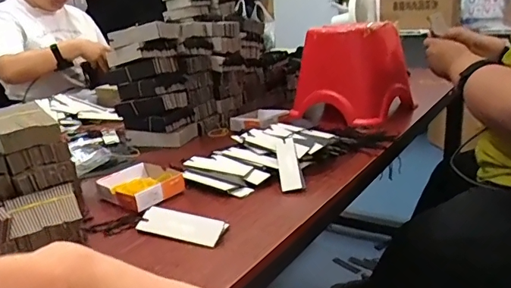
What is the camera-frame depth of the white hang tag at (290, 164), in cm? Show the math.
Edge pixels: (285, 138), (294, 190)
Actual size across the line of sight ≈ 8.9 cm
Size in pixels = √((294 − 285)² + (190 − 138)²) = 53 px
Focal length ≈ 470 px
Distance from the camera = focal length × actual size / size in pixels = 470 × 8.9 / 53 = 78.9 cm
